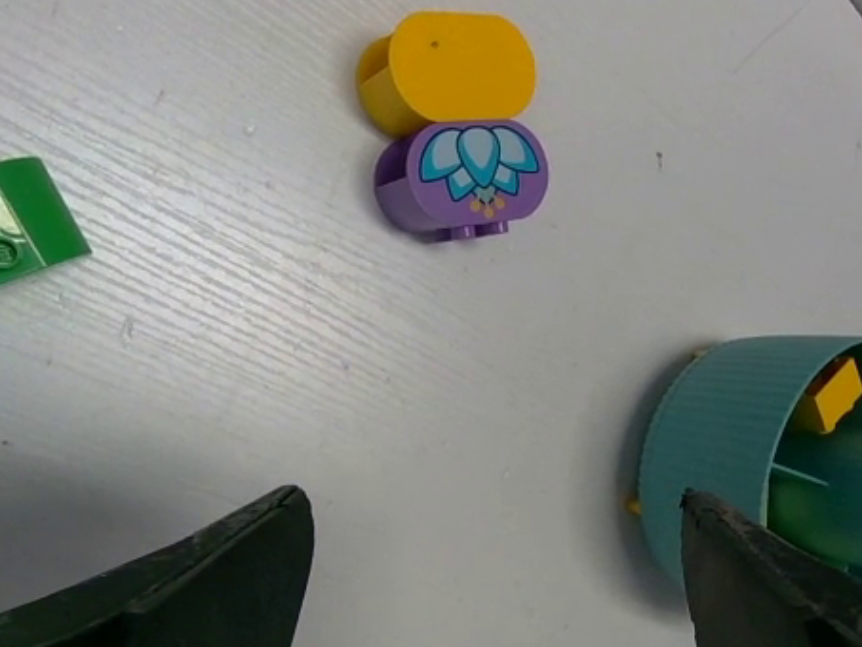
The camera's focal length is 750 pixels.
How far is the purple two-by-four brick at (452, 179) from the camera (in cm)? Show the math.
Physical size: about 6.8 cm
Opposite edges: (375, 179), (547, 179)
Size in the image = 547 - 375 = 172 px
Depth = focal length * physical size / size in the image = 750 * 6.8 / 172 = 29.7 cm
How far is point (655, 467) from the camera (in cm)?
36.0
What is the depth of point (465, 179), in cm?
28.4
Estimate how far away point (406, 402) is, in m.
0.315
